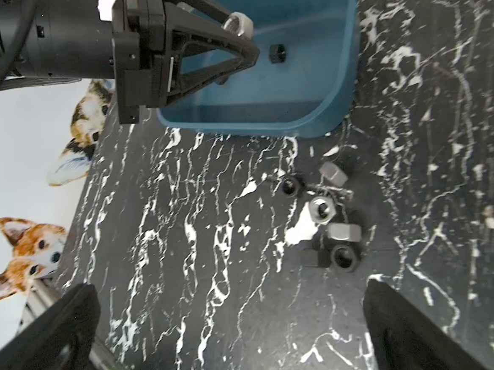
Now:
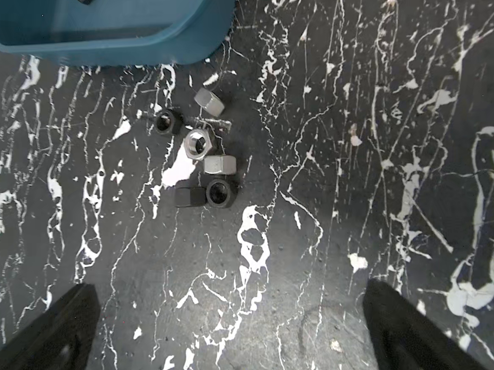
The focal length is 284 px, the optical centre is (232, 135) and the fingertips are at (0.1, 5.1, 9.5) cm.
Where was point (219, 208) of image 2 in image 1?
[343, 271]
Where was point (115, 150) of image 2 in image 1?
[242, 206]
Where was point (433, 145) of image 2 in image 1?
out of view
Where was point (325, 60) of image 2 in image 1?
[451, 141]
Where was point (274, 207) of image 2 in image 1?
[401, 279]
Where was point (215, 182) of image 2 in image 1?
[339, 247]
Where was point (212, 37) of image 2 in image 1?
[336, 117]
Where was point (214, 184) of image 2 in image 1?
[338, 249]
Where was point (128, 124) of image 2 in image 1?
[254, 184]
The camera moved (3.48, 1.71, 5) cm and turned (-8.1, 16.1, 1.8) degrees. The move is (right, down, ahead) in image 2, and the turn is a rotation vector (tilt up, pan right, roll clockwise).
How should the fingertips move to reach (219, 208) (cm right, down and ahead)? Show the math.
Same point in image 1: (343, 271)
Lens distortion: small
Corrected for the turn = (343, 271) rotated by (8.1, -16.1, -1.8) degrees = (258, 216)
Disparity in x = 258 - 219 = 39 px
Pixels from centre = 258 - 232 = 26 px
Depth = (focal length * move right - pixels from centre * move ahead) / disparity = (284 * 3.48 - 26 * 5) / 39 = (988.32 - 130) / 39 = 858.32 / 39 = 22.0 cm
Right of the camera ≈ -1.0 cm
Down from the camera ≈ 5.3 cm
From the fingertips = (right, down, depth) - fingertips = (-1.0, 5.3, 22.0) - (0.1, 5.1, 9.5) = (-1.1, 0.2, 12.5) cm
Is that point where the fingertips would close? no
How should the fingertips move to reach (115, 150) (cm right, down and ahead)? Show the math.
Same point in image 1: (242, 206)
Lens distortion: small
Corrected for the turn = (242, 206) rotated by (8.1, -16.1, -1.8) degrees = (163, 167)
Disparity in x = 163 - 115 = 48 px
Pixels from centre = 163 - 232 = -69 px
Depth = (focal length * move right - pixels from centre * move ahead) / disparity = (284 * 3.48 - (-69) * 5) / 48 = (988.32 - (-345)) / 48 = 1333.32 / 48 = 27.8 cm
Right of the camera = (x - centre x) * depth / focal length = (115 - 232) * 27.8 / 284 = -11.5 cm
Down from the camera = (y - centre y) * depth / focal length = (150 - 135) * 27.8 / 284 = 1.5 cm
From the fingertips = (right, down, depth) - fingertips = (-11.5, 1.5, 27.8) - (0.1, 5.1, 9.5) = (-11.6, -3.6, 18.3) cm
Is that point where the fingertips would close? no
